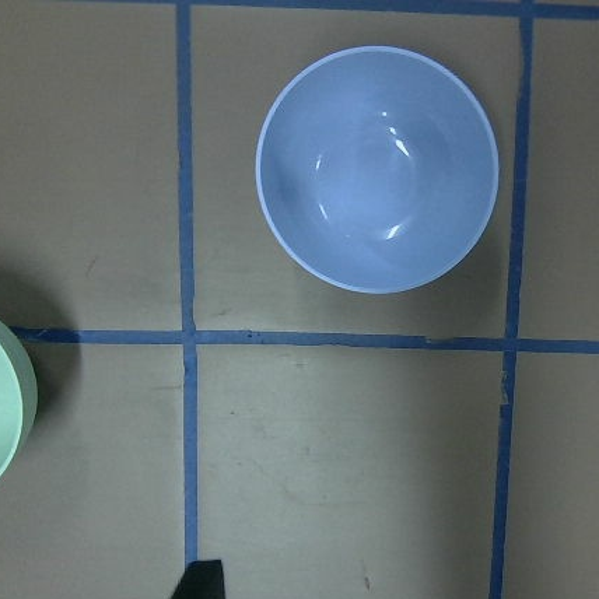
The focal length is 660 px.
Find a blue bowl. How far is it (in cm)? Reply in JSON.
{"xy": [378, 157], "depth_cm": 46.0}
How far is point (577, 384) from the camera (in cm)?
50.3
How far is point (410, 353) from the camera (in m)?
0.496
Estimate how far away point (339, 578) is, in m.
0.525
